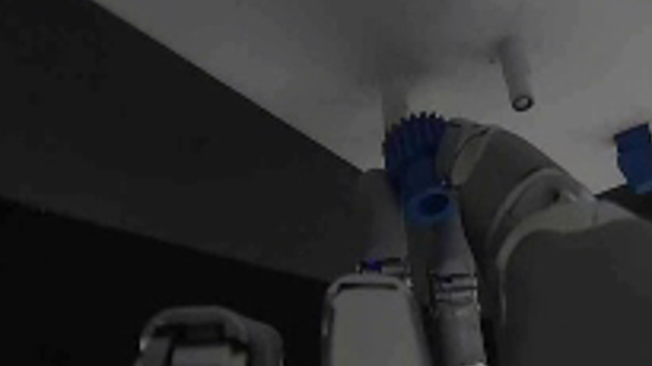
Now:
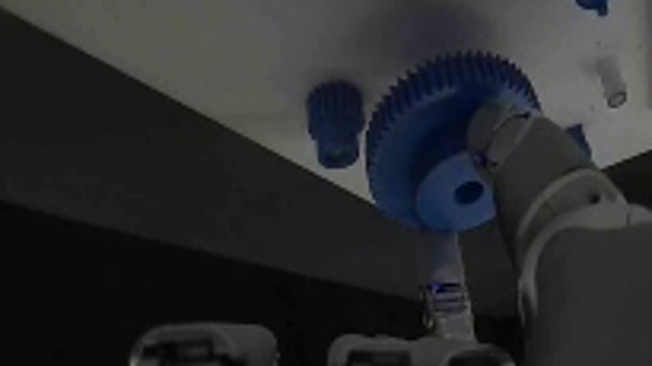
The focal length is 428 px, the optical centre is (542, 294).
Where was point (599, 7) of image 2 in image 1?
out of view
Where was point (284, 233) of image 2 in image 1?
[313, 236]
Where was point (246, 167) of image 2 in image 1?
[277, 159]
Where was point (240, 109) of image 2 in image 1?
[276, 88]
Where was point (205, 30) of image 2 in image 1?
out of view
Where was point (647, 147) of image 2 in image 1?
out of view
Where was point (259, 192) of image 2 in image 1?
[289, 189]
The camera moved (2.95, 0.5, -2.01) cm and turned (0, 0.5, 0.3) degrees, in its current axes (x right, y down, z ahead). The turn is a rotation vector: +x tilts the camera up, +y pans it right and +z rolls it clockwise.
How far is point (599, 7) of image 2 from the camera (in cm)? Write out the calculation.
In image 1: out of view, so can't triangulate
Depth ≈ 11.9 cm
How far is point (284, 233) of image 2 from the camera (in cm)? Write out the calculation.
In image 1: (313, 236)
Lens distortion: too large to triangulate
Depth ≈ 21.7 cm
